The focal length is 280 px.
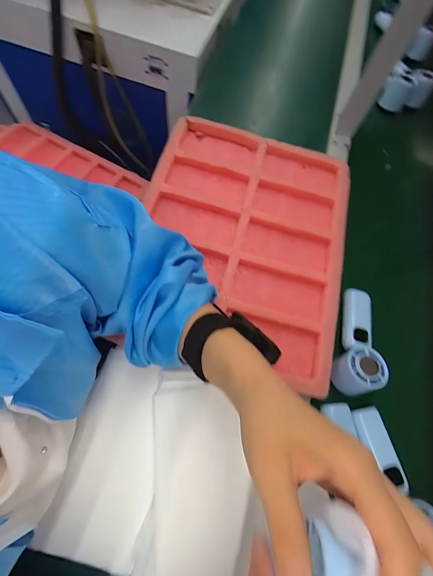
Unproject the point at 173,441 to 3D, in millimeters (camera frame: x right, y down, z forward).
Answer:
(-53, 192, 351)

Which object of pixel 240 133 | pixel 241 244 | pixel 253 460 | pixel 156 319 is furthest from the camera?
pixel 240 133

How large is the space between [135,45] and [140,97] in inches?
5.53

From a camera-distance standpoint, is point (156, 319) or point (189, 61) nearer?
point (156, 319)

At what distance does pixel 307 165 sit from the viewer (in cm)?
51.4

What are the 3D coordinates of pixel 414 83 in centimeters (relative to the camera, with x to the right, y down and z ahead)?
(39.1, -40.5, 55.5)

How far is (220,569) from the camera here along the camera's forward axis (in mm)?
305

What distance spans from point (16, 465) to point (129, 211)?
0.233 m

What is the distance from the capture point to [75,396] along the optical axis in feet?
0.941

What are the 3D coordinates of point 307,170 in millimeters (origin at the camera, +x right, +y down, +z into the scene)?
(168, -217, 519)

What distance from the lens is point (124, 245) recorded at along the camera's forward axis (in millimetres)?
257

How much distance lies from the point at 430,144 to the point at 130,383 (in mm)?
987

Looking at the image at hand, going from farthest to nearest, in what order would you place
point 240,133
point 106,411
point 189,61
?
point 189,61
point 240,133
point 106,411

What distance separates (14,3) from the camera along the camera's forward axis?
1.913 ft

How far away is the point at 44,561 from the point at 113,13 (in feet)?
3.295

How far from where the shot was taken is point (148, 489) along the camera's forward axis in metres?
0.349

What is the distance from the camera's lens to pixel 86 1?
1.985ft

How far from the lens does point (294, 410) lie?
0.586ft

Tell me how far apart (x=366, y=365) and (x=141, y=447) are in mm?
310

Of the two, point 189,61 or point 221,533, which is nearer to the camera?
point 221,533

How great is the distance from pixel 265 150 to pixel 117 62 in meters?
0.440

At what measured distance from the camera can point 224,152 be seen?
52.8cm

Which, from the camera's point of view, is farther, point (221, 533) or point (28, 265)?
point (221, 533)
